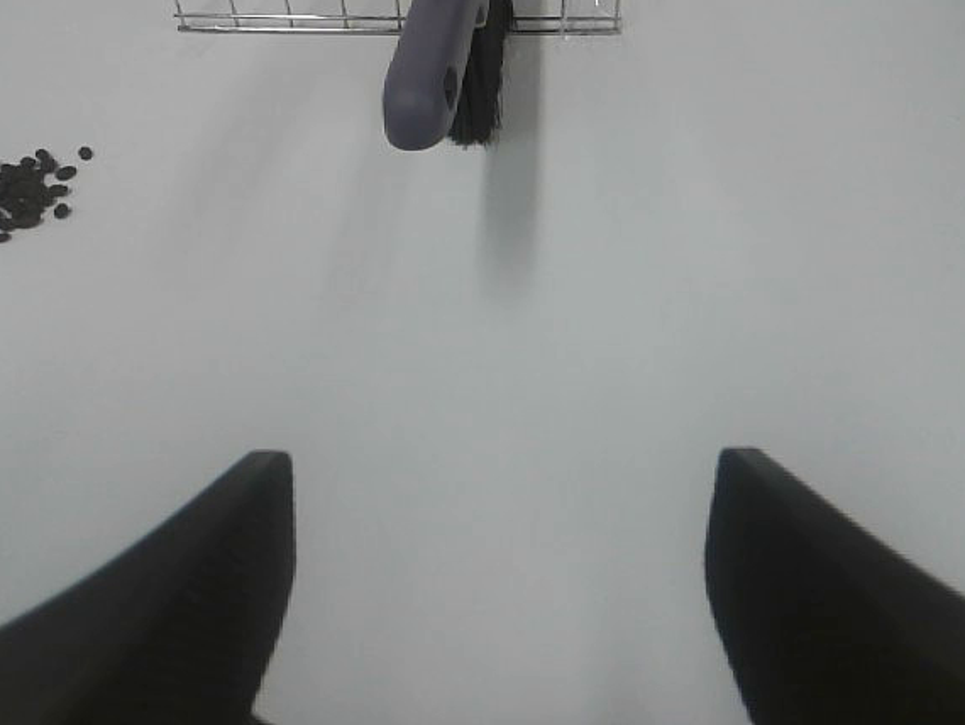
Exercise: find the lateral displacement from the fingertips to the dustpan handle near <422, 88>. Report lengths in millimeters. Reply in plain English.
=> Measured sideways from the fingers, the position of the dustpan handle near <422, 88> is 26 millimeters left.
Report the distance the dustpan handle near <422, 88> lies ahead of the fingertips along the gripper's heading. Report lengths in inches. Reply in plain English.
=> The remaining forward travel before the fingers are even with the dustpan handle near <422, 88> is 9.9 inches.
